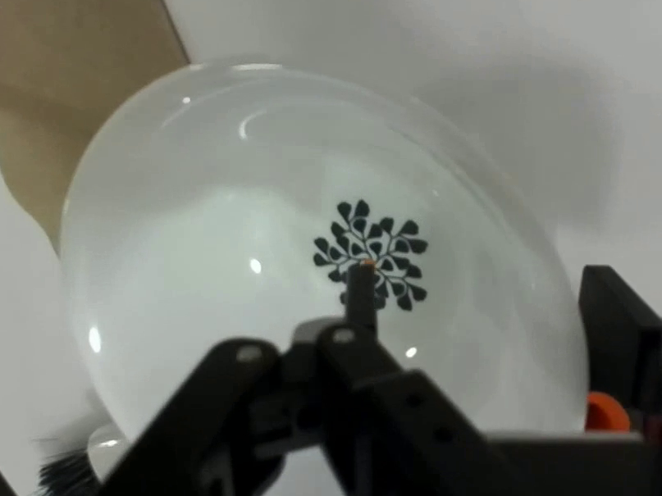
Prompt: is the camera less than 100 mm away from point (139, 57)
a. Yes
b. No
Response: b

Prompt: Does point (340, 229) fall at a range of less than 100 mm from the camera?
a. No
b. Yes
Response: a

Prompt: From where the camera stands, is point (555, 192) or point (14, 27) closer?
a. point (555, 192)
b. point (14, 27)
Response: a

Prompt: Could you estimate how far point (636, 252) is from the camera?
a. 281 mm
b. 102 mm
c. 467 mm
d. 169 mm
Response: d

